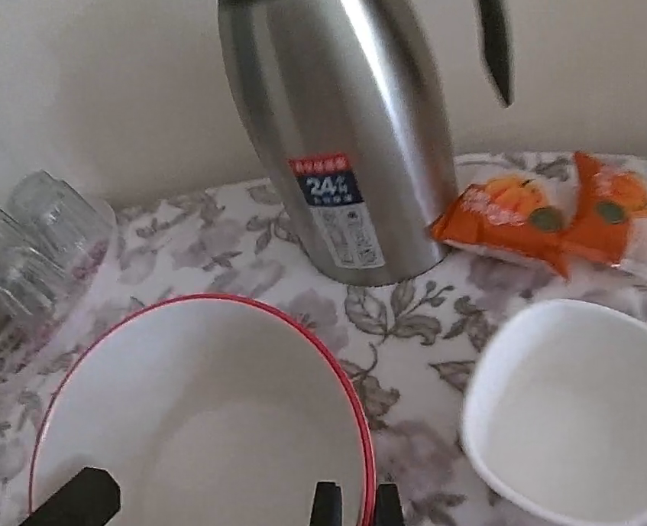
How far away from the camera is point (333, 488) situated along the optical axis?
0.105 m

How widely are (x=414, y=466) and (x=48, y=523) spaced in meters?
0.199

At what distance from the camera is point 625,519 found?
14.2 centimetres

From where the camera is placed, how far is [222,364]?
0.517ft

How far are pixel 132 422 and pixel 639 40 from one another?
448 mm

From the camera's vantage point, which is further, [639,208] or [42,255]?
[42,255]

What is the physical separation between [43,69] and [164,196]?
220 millimetres

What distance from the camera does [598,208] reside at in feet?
0.902

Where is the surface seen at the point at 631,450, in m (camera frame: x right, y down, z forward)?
(0.163, 0.090, 0.194)

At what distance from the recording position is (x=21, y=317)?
414mm

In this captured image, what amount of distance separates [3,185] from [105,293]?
29.8 centimetres

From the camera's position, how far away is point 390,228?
301 millimetres

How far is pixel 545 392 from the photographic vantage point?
0.789 feet

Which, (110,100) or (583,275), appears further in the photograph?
(110,100)

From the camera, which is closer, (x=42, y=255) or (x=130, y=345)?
(x=130, y=345)

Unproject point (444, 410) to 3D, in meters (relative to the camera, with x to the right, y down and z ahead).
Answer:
(0.071, 0.086, 0.260)

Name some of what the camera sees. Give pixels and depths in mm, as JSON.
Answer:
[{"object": "steel thermos jug", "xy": [341, 140], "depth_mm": 258}, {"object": "white squarish bowl", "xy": [578, 423], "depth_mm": 227}]

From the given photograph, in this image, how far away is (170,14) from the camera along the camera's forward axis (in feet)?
1.240
